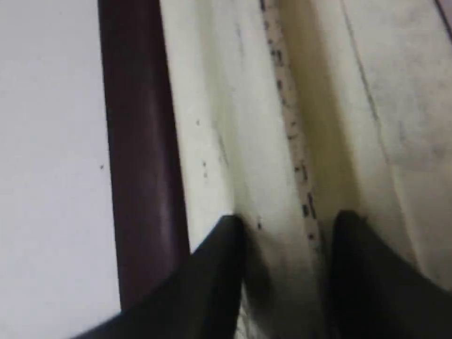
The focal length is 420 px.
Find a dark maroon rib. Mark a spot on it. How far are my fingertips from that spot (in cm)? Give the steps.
Where the fingertips would meet: pixel (287, 247), depth ≈ 12.2 cm
Dark maroon rib: pixel (150, 224), depth ≈ 14.0 cm
Ahead = object depth - fingertip depth = 14.0 - 12.2 = 1.8 cm
Right of the fingertips ≈ -4.5 cm
Down from the fingertips ≈ -0.3 cm
Total distance = √(ahead² + right² + down²) = √(1.8² + (-4.5)² + (-0.3)²) = 4.9 cm
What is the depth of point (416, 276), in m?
0.09
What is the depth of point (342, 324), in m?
0.10
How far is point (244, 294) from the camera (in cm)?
11.8
